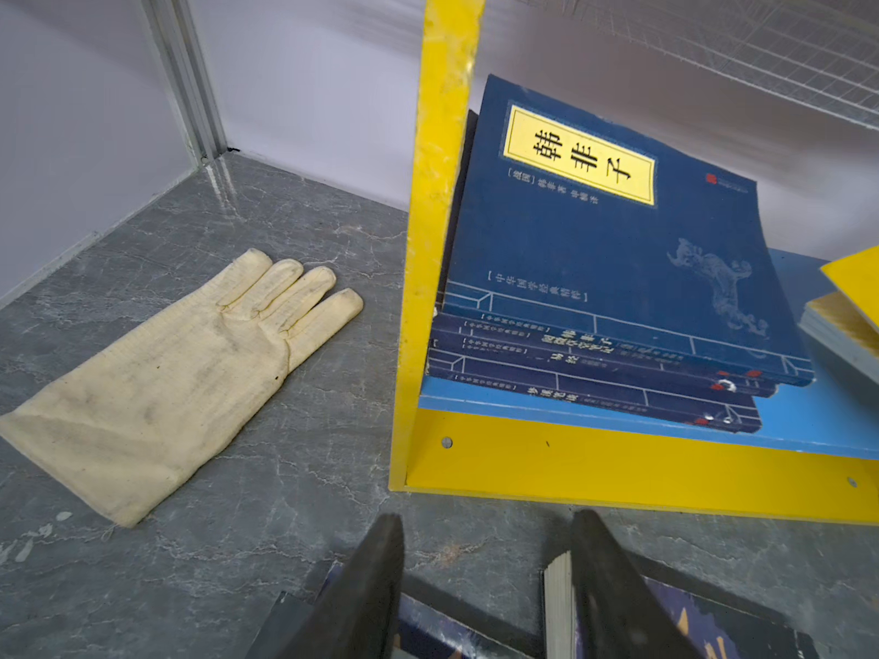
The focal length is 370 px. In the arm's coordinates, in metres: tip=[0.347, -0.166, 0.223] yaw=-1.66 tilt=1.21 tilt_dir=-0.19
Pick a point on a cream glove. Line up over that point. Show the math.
Cream glove: pixel (127, 424)
Where the gripper would land: (400, 626)
Gap right in the image ~ -0.217 m
Gap up in the image ~ 0.112 m
Image right, in the arm's axes = (cos(yaw), sin(yaw)) = (cos(-1.66), sin(-1.66)) = (-0.089, -0.996)
Image up, in the arm's axes = (-sin(yaw), cos(yaw)) = (0.996, -0.089)
Move = gap right * image right + gap up * image up = -0.217 * (-0.089, -0.996) + 0.112 * (0.996, -0.089) = (0.131, 0.206) m
New position = tip + move = (0.347, -0.166) + (0.131, 0.206) = (0.478, 0.040) m
Distance to move = sqrt(0.131**2 + 0.206**2) = 0.244 m
Lined up already (within 0.02 m)? 0.244 >= 0.02, so no
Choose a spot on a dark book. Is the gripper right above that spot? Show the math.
Dark book: pixel (610, 243)
Where the gripper would land: (400, 626)
Gap right in the image ~ 0.072 m
Gap up in the image ~ 0.133 m
Image right, in the arm's axes = (cos(yaw), sin(yaw)) = (cos(-1.66), sin(-1.66)) = (-0.089, -0.996)
Image up, in the arm's axes = (-sin(yaw), cos(yaw)) = (0.996, -0.089)
Move = gap right * image right + gap up * image up = 0.072 * (-0.089, -0.996) + 0.133 * (0.996, -0.089) = (0.126, -0.084) m
New position = tip + move = (0.347, -0.166) + (0.126, -0.084) = (0.473, -0.250) m
Distance to move = sqrt(0.126**2 + (-0.084)**2) = 0.151 m
Lined up (within 0.02 m)? 0.151 >= 0.02, so no
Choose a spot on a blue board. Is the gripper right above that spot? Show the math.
Blue board: pixel (837, 417)
Where the gripper would land: (400, 626)
Gap right in the image ~ 0.268 m
Gap up in the image ~ 0.095 m
Image right, in the arm's axes = (cos(yaw), sin(yaw)) = (cos(-1.66), sin(-1.66)) = (-0.089, -0.996)
Image up, in the arm's axes = (-sin(yaw), cos(yaw)) = (0.996, -0.089)
Move = gap right * image right + gap up * image up = 0.268 * (-0.089, -0.996) + 0.095 * (0.996, -0.089) = (0.071, -0.275) m
New position = tip + move = (0.347, -0.166) + (0.071, -0.275) = (0.418, -0.441) m
Distance to move = sqrt(0.071**2 + (-0.275)**2) = 0.284 m
Lined up (within 0.02 m)? 0.284 >= 0.02, so no
